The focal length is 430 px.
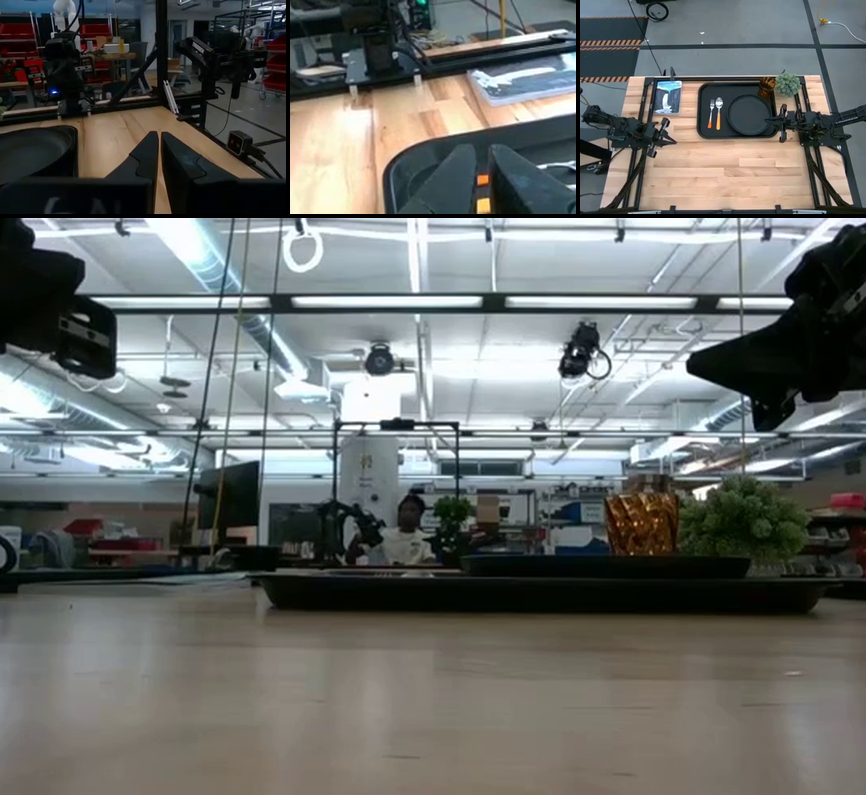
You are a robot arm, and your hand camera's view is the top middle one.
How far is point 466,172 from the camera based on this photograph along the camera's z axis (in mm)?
89

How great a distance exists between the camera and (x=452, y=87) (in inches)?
26.96

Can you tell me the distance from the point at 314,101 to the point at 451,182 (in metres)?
0.65

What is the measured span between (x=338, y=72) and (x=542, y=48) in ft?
1.19

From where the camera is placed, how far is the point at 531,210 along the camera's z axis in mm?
73

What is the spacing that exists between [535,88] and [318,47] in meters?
0.72

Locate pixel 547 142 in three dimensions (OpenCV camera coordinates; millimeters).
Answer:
(130, 40, 488)

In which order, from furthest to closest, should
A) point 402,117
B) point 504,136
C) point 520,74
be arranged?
point 520,74 > point 402,117 > point 504,136

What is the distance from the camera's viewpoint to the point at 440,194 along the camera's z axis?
77 mm

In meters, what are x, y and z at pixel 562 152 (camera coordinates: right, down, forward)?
(0.140, 0.049, 0.467)

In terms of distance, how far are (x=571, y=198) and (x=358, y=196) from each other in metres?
0.39

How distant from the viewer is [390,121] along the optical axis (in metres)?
0.59

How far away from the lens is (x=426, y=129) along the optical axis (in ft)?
1.84

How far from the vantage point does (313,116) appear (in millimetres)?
647

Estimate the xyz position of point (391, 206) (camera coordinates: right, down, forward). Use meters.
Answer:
(-0.036, 0.088, 0.390)

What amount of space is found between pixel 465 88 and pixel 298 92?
0.892ft

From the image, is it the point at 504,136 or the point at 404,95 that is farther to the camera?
the point at 404,95

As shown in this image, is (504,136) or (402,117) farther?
(402,117)

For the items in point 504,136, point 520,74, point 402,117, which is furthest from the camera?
point 520,74

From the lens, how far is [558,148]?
473 millimetres

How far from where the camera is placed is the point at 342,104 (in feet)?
2.22

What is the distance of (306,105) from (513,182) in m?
0.64
